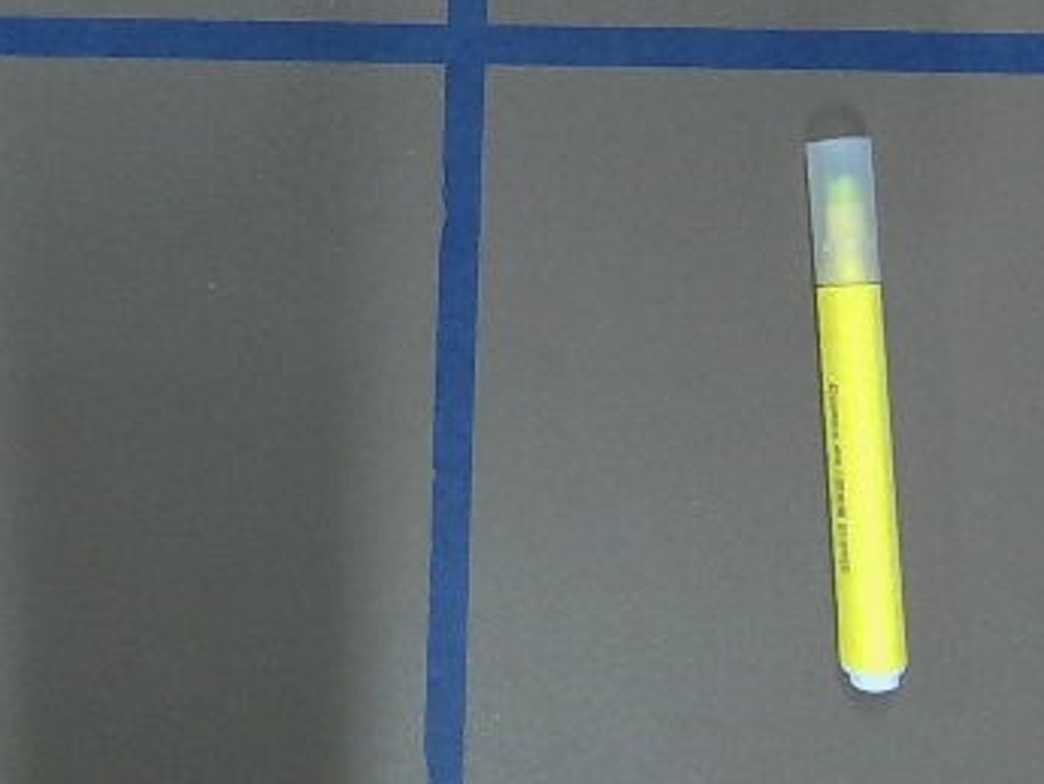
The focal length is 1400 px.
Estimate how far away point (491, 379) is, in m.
0.354
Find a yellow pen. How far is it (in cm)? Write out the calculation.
Position in the image: (860, 500)
Endpoints: (837, 140), (875, 690)
Size in the image = sqrt((875 - 837)^2 + (690 - 140)^2) = 551 px
Actual size: about 13.3 cm
Distance from the camera = focal length * actual size / size in the image = 1400 * 13.3 / 551 = 33.8 cm
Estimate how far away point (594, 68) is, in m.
0.352
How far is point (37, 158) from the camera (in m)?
0.359
